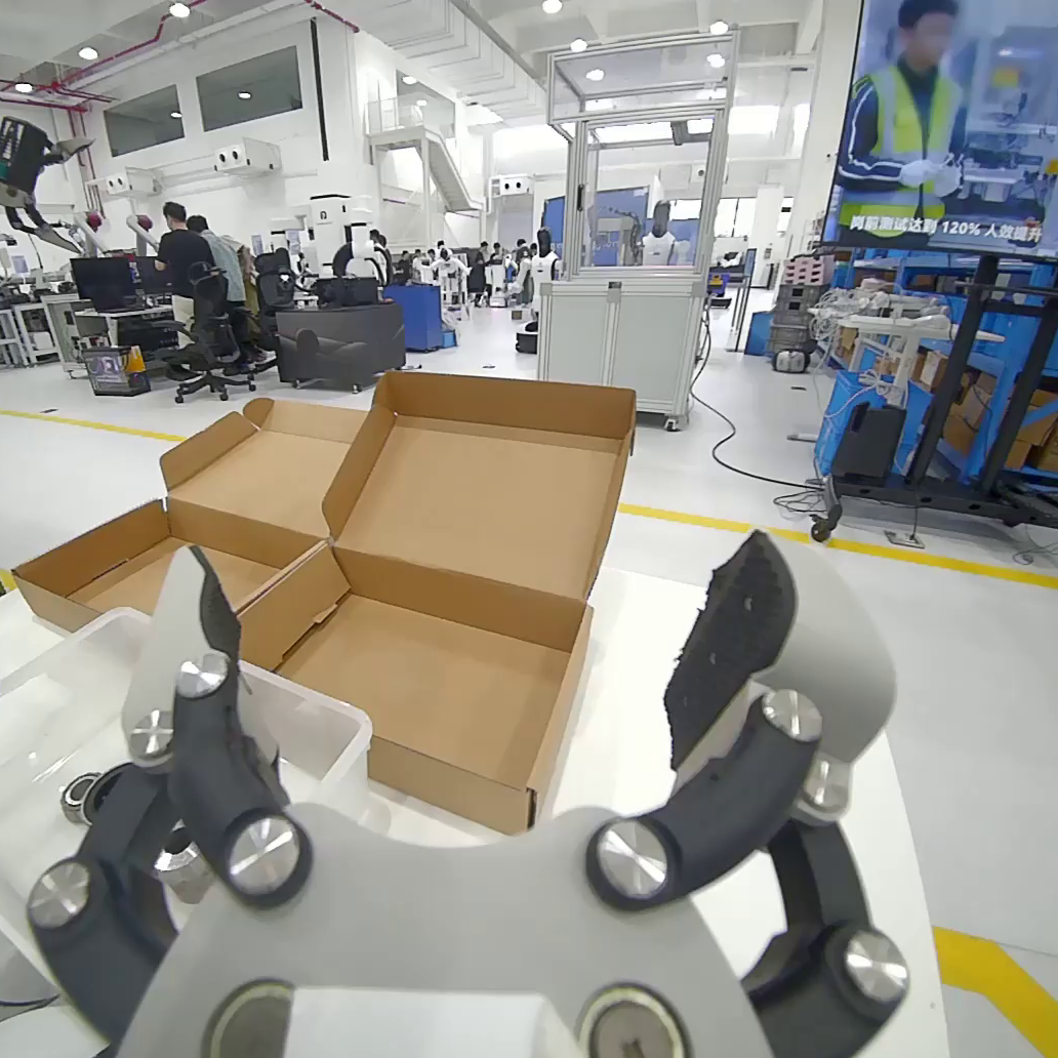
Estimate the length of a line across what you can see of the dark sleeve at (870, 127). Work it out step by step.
Physical size ≈ 30.6 cm
Opposite edges: (866, 191), (874, 86)
Size in pixels = √((874 - 866)² + (191 - 86)²) = 105 px
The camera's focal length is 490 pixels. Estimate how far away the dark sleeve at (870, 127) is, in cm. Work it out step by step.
Depth = focal length × physical size / size in pixels = 490 × 30.6 / 105 = 142.8 cm
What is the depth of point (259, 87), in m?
5.260
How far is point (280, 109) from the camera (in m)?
5.304
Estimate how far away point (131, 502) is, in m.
2.133
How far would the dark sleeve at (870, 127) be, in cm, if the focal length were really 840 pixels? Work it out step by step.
Depth = focal length × physical size / size in pixels = 840 × 30.6 / 105 = 244.8 cm
